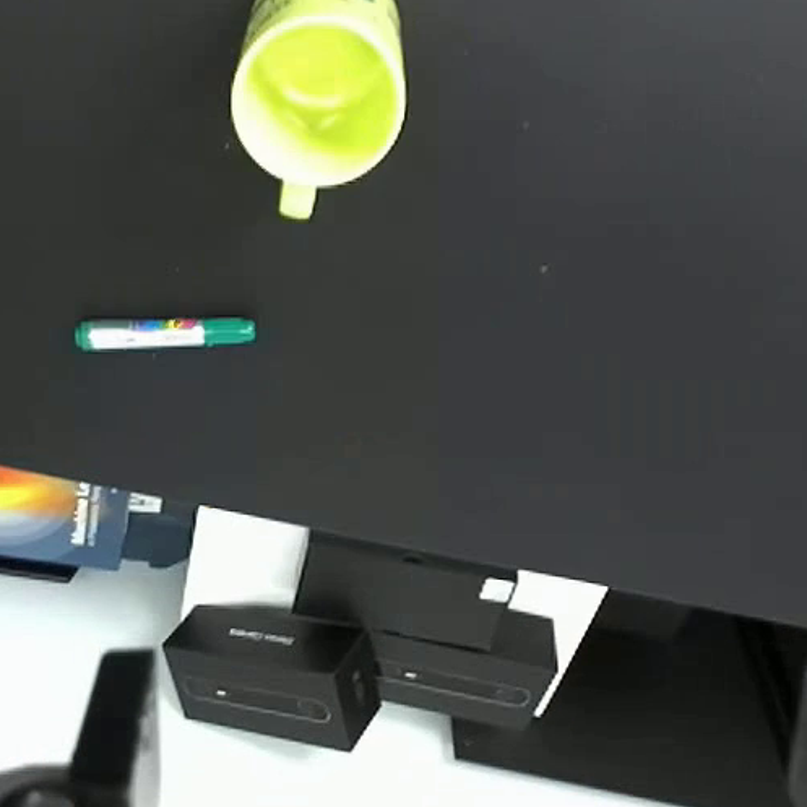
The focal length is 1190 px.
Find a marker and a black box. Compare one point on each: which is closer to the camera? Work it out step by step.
Marker: at (159, 332), depth ≈ 78.3 cm
Black box: at (275, 676), depth ≈ 116.5 cm
Comparison: 78.3 < 116.5
Closer: marker
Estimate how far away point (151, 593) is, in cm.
138.2
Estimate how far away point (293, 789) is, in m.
1.25
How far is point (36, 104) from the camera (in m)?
0.70
